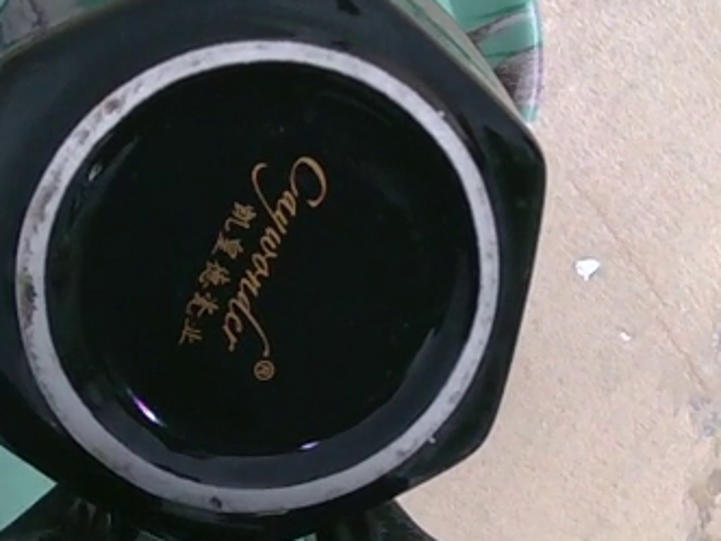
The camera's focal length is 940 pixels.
Estimate how far from the lens the point at (719, 51) is. (Unit: cm)
Answer: 22.8
How far from the camera would you say the point at (114, 270) is in cm?
Answer: 8.9
Need the farther of the point at (420, 133) and the point at (559, 118) from the camera.
Answer: point at (559, 118)
Camera distance of the point at (287, 266) in cm?
Answer: 9.3
From where the camera is, is the point at (124, 59) the more distant one compared to the point at (596, 161)?
Answer: No.
I'd like to know the distance between the point at (420, 133) and the point at (114, 270). (Unit: cm)
Answer: 3.2
What is the distance between the point at (124, 59) and the point at (719, 51), measured point to point in cm?
Answer: 18.2
Checking: how far is the point at (596, 161) from the point at (287, 266) in cm?
Answer: 14.8
